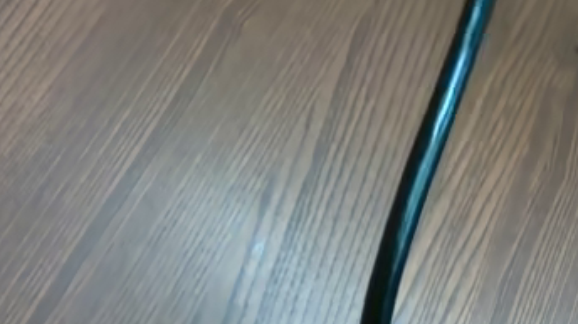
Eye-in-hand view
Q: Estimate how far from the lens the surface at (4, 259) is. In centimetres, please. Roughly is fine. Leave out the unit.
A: 39
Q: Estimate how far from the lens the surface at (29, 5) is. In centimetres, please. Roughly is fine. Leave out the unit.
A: 46
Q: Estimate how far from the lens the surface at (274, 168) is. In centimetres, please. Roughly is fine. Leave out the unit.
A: 42
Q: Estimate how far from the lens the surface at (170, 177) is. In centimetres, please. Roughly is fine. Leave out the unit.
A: 42
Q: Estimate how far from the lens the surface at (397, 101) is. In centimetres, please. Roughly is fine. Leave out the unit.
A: 44
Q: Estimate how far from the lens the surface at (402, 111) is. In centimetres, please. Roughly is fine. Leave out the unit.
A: 44
